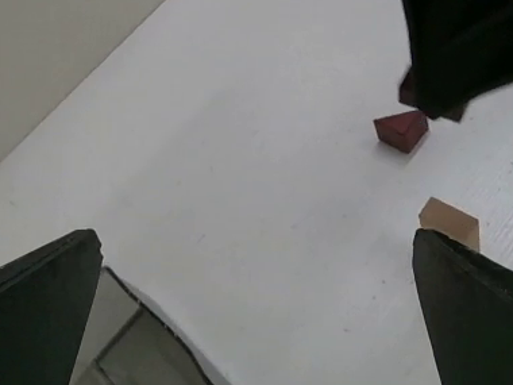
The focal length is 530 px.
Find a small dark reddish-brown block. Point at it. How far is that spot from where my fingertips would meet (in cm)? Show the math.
Where the fingertips would meet: pixel (251, 240), depth ≈ 14.9 cm
Small dark reddish-brown block: pixel (401, 131), depth ≈ 39.8 cm
Forward = object depth - fingertip depth = 39.8 - 14.9 = 24.9 cm
Right of the fingertips ≈ 10.3 cm
Down from the fingertips ≈ -5.5 cm
Total distance = sqrt(forward^2 + right^2 + down^2) = sqrt(24.9^2 + 10.3^2 + (-5.5)^2) = 27.5 cm
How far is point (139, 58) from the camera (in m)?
0.585
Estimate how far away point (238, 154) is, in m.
0.477
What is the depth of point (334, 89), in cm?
47.6
